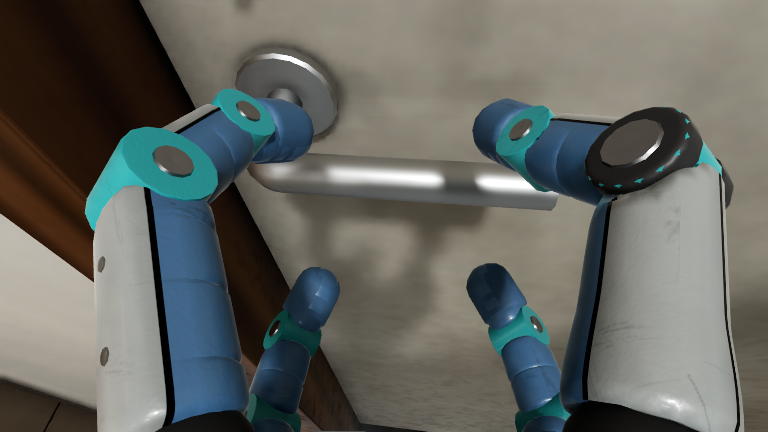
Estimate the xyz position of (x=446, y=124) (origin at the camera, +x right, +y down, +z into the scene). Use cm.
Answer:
(3.3, -4.8, 21.9)

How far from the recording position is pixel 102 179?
2.43 inches

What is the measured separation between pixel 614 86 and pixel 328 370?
0.572m

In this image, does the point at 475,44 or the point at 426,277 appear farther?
the point at 426,277

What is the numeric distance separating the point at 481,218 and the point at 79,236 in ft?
0.746

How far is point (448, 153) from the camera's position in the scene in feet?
0.774

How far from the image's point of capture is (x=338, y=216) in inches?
11.84

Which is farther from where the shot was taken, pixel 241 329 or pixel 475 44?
pixel 241 329

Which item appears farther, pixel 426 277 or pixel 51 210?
pixel 426 277

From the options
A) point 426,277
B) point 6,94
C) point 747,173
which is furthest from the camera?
point 426,277

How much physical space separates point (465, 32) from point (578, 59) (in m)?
0.051

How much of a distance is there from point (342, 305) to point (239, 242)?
161 mm

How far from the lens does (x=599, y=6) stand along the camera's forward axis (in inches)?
6.35

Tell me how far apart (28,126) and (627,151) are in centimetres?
17.8

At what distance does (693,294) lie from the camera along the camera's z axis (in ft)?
0.151

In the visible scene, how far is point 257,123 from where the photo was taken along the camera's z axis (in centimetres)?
8.8

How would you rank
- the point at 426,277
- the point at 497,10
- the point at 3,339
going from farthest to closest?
the point at 3,339, the point at 426,277, the point at 497,10

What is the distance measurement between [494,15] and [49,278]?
31.7cm

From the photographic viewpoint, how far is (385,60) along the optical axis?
19.2 cm

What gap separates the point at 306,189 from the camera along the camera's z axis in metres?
0.174

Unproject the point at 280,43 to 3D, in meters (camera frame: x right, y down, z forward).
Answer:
(-0.048, -0.080, 0.192)

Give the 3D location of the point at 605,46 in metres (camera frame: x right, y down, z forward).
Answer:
(0.093, -0.071, 0.174)

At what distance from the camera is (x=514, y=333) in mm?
127
